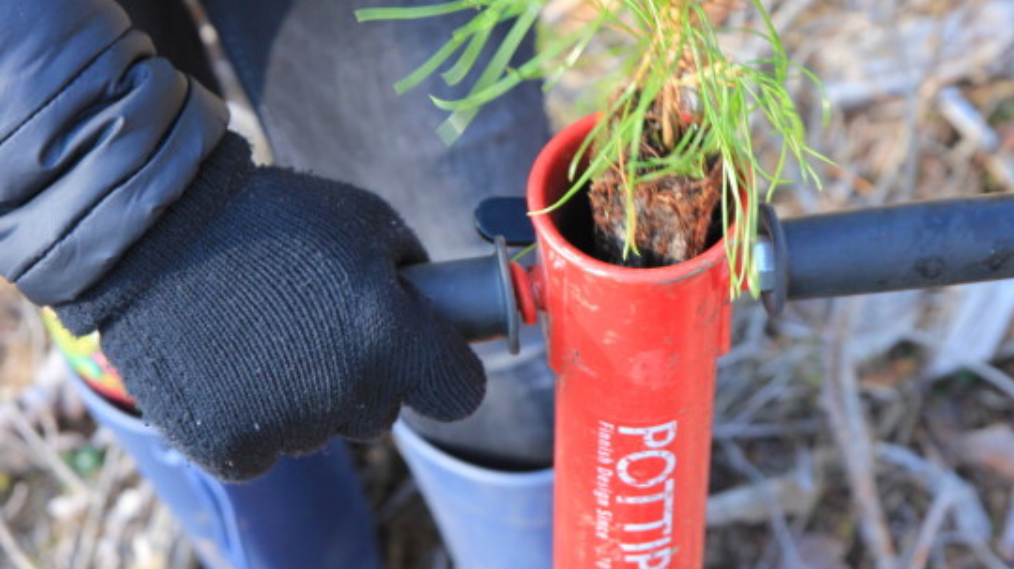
Q: Find the distance between the black glove at (275, 318) and the camera. I need it in inches.
A: 25.4 inches
Q: Can you measure the black glove at (275, 318) to the planting tube opening at (579, 215) (inches)?
A: 4.7 inches
Q: How far away from the viewer does the planting tube opening at (579, 215) sit (inches)?
A: 26.2 inches
Q: How distant is the surface at (312, 295) from the surface at (430, 305) (inches)?
A: 1.7 inches
Q: Tell me how far into the scene the surface at (954, 222) sits, measured from the camera. I need it in inches.
A: 25.3 inches
